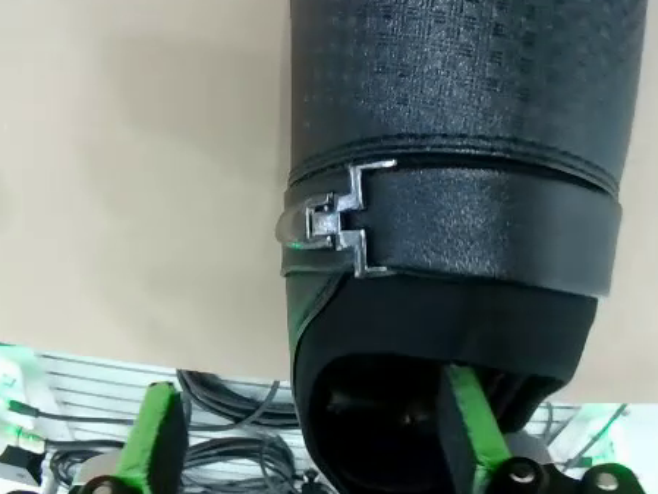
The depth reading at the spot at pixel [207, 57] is 6.4 in.
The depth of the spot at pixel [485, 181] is 3.8 in.
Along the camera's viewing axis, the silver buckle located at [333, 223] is 4.4 in out.
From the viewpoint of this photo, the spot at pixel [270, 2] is 5.9 in away.
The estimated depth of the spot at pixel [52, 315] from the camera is 9.5 in.
